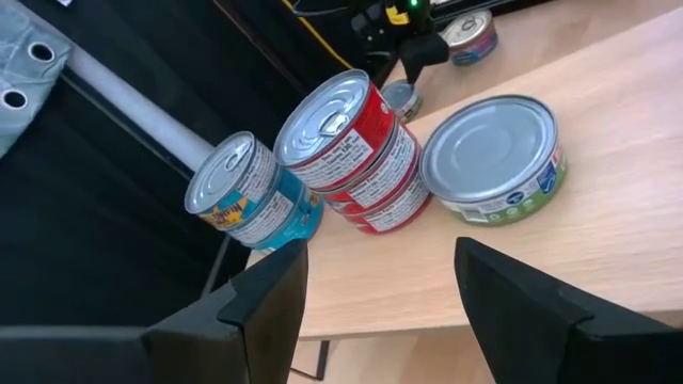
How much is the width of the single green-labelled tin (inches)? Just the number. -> 3.1
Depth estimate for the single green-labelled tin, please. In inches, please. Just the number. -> 8.2
